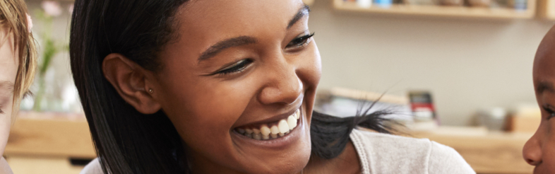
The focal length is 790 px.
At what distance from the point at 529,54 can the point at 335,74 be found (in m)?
0.85

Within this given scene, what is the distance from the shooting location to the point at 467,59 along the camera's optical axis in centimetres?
343

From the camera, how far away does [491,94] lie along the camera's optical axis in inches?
135

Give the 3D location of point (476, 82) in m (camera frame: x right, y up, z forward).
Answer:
(0.86, 0.02, 3.44)

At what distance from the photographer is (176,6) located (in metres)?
1.00

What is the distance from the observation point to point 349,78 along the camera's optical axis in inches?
134

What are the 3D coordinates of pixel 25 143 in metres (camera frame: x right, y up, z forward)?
(-0.86, -0.19, 2.69)

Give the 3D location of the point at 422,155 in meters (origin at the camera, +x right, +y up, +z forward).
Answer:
(0.22, -0.11, 1.21)

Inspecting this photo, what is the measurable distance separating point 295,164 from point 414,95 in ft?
7.33

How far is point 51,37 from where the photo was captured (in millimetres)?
3350

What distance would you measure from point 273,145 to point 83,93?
30cm

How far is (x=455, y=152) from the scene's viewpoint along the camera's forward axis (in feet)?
4.14

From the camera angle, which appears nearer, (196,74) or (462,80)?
(196,74)

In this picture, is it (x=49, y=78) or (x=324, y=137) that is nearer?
(x=324, y=137)

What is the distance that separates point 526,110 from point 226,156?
2.41m

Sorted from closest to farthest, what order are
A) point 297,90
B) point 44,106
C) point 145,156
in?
point 297,90 < point 145,156 < point 44,106

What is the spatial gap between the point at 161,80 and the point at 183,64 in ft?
0.23

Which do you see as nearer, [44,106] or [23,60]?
[23,60]

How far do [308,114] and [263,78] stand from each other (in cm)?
15

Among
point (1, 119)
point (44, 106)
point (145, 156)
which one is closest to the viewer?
point (1, 119)

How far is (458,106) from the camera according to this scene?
344cm

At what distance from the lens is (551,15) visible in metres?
3.29

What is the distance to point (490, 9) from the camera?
325cm
